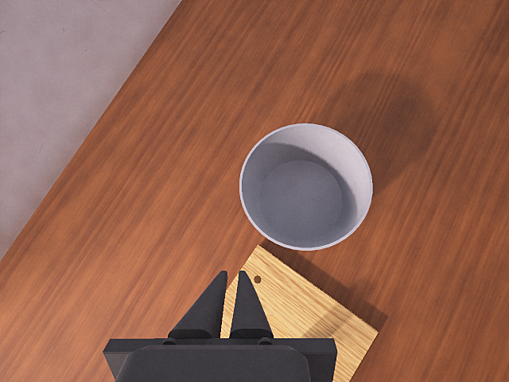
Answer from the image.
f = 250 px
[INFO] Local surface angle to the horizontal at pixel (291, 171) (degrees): 0°
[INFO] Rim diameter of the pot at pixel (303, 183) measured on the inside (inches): 5.8 inches
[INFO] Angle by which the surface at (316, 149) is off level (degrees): 81°
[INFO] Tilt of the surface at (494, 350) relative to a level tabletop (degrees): 0°
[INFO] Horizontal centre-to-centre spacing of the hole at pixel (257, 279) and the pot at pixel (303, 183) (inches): 5.2 inches
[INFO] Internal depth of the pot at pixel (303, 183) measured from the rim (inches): 3.7 inches
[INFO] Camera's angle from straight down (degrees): 15°
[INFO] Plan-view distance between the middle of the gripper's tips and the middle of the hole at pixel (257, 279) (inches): 1.2 inches
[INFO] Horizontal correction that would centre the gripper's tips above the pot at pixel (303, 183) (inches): 4.1 inches
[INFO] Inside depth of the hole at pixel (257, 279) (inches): 0.3 inches
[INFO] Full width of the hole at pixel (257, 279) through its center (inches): 0.4 inches
